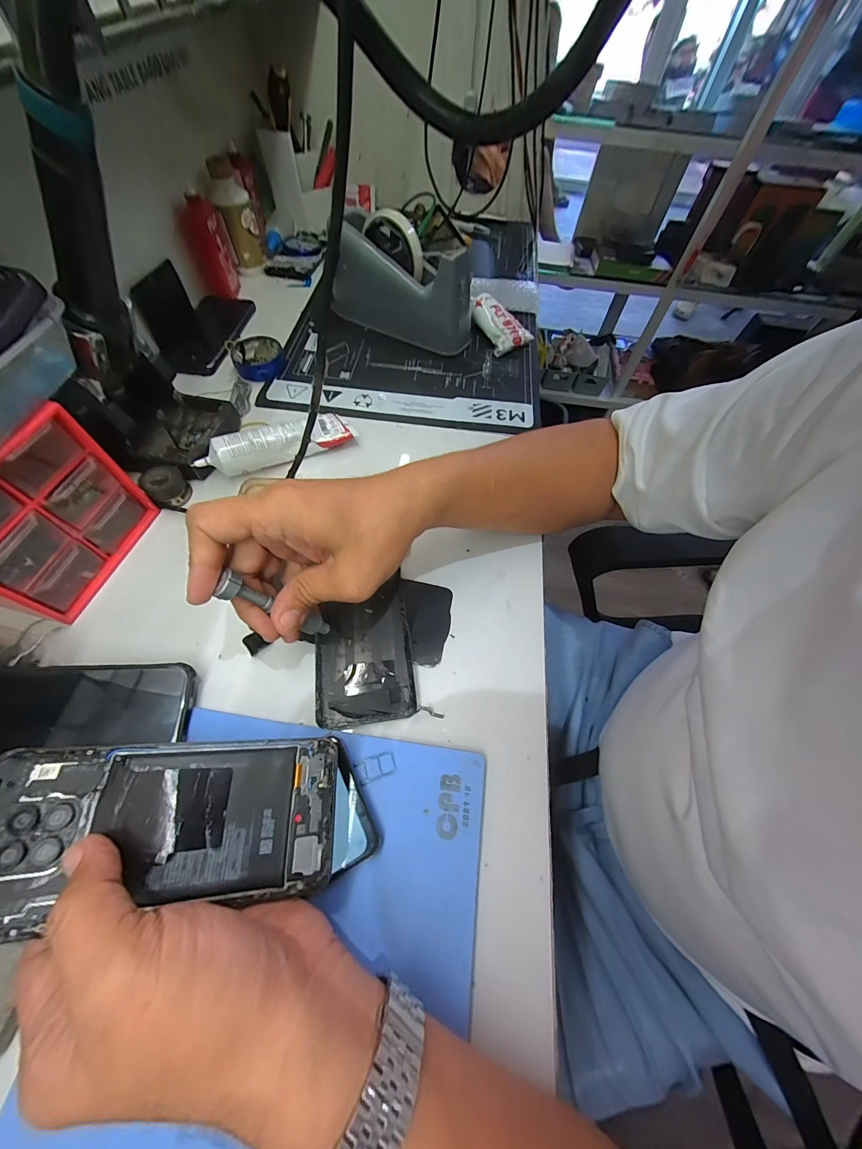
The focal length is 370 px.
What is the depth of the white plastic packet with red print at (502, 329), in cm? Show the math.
Endpoints: (479, 294), (516, 349)
Physical size: about 9.1 cm
Size in pixels = sqrt((516 - 479)^2 + (349 - 294)^2) = 66 px
Depth = focal length * physical size / size in pixels = 370 * 9.1 / 66 = 51.0 cm
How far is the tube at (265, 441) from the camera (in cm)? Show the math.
Endpoints: (192, 465), (343, 420)
Physical size: about 16.4 cm
Size in pixels = sqrt((343 - 192)^2 + (465 - 420)^2) = 158 px
Depth = focal length * physical size / size in pixels = 370 * 16.4 / 158 = 38.4 cm
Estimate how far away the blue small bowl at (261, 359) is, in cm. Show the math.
Endpoints: (230, 355), (285, 355)
Physical size: about 7.0 cm
Size in pixels = 285 - 230 = 55 px
Depth = focal length * physical size / size in pixels = 370 * 7.0 / 55 = 47.1 cm
